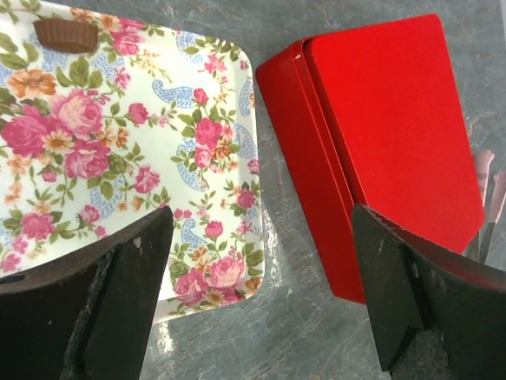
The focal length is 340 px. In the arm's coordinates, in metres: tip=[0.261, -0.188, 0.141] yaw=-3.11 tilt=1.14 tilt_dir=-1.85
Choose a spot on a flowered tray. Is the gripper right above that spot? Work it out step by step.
Flowered tray: pixel (130, 128)
Going straight down, the gripper lands at: (169, 221)
Gap right in the picture ~ -0.033 m
Gap up in the picture ~ 0.067 m
Picture right, in the arm's axes = (cos(yaw), sin(yaw)) = (cos(-3.11), sin(-3.11)) = (-1.000, -0.032)
Picture up, in the arm's axes = (-sin(yaw), cos(yaw)) = (0.032, -1.000)
Move = gap right * picture right + gap up * picture up = -0.033 * (-1.000, -0.032) + 0.067 * (0.032, -1.000) = (0.035, -0.066) m
New position = tip + move = (0.261, -0.188) + (0.035, -0.066) = (0.296, -0.254) m
Distance to move = sqrt(0.035**2 + (-0.066)**2) = 0.075 m
Lined up (within 0.02 m)? 0.075 >= 0.02, so no
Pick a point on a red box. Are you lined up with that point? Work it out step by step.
Red box: pixel (361, 101)
Going straight down, the gripper lands at: (169, 221)
Gap right in the picture ~ 0.136 m
Gap up in the picture ~ 0.099 m
Picture right, in the arm's axes = (cos(yaw), sin(yaw)) = (cos(-3.11), sin(-3.11)) = (-1.000, -0.032)
Picture up, in the arm's axes = (-sin(yaw), cos(yaw)) = (0.032, -1.000)
Move = gap right * picture right + gap up * picture up = 0.136 * (-1.000, -0.032) + 0.099 * (0.032, -1.000) = (-0.133, -0.103) m
New position = tip + move = (0.261, -0.188) + (-0.133, -0.103) = (0.128, -0.291) m
Distance to move = sqrt((-0.133)**2 + (-0.103)**2) = 0.168 m
Lined up (within 0.02 m)? 0.168 >= 0.02, so no
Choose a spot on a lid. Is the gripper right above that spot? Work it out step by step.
Lid: pixel (384, 80)
Going straight down, the gripper lands at: (169, 221)
Gap right in the picture ~ 0.168 m
Gap up in the picture ~ 0.125 m
Picture right, in the arm's axes = (cos(yaw), sin(yaw)) = (cos(-3.11), sin(-3.11)) = (-1.000, -0.032)
Picture up, in the arm's axes = (-sin(yaw), cos(yaw)) = (0.032, -1.000)
Move = gap right * picture right + gap up * picture up = 0.168 * (-1.000, -0.032) + 0.125 * (0.032, -1.000) = (-0.164, -0.130) m
New position = tip + move = (0.261, -0.188) + (-0.164, -0.130) = (0.097, -0.318) m
Distance to move = sqrt((-0.164)**2 + (-0.130)**2) = 0.209 m
Lined up (within 0.02 m)? 0.209 >= 0.02, so no
